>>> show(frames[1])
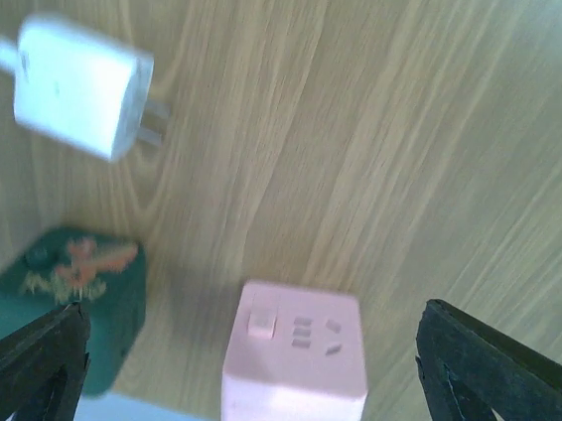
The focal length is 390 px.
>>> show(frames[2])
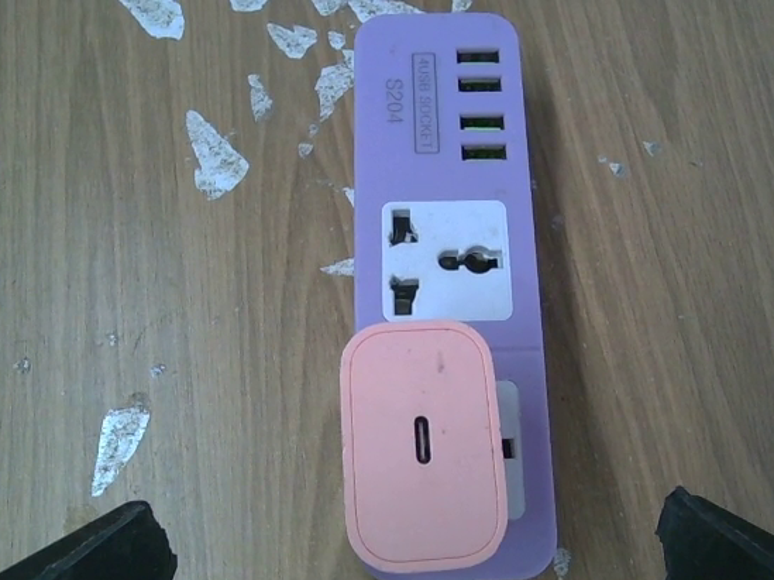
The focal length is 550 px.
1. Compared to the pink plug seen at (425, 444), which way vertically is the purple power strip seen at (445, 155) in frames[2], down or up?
Up.
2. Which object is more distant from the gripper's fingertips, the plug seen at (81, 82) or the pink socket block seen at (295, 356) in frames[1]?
The plug.
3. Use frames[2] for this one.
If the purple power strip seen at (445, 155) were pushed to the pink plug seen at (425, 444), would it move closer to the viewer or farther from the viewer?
Closer.
